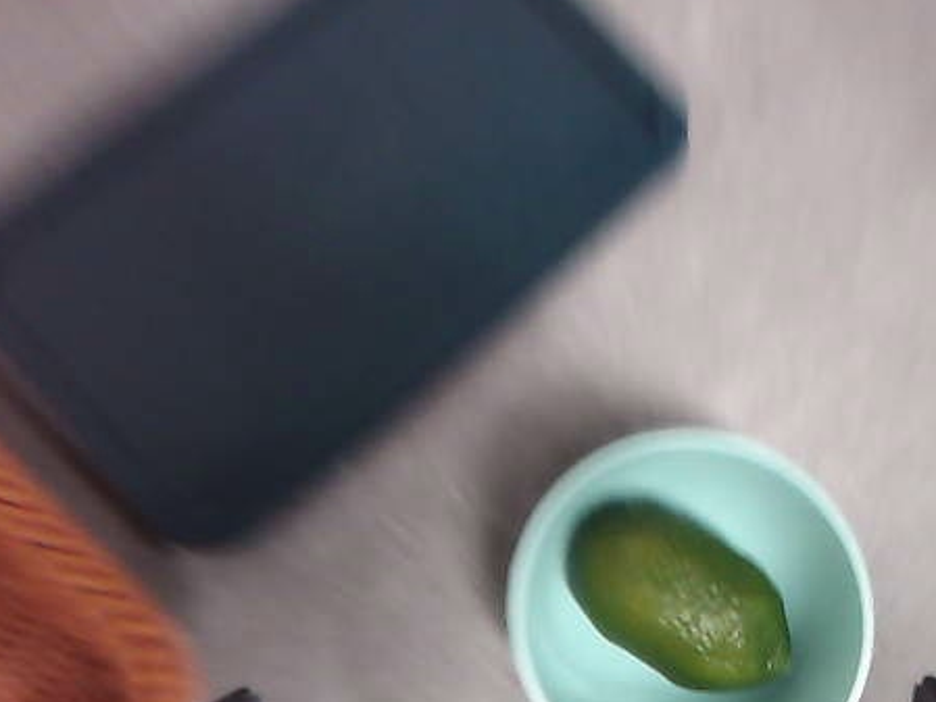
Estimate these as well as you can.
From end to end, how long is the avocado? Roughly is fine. About 4 in.
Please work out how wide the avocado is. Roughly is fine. About 2 in, judging by the image.
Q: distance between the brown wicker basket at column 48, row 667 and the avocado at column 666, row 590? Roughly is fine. They're about 9 in apart.
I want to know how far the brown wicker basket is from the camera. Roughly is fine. Approximately 13 in.
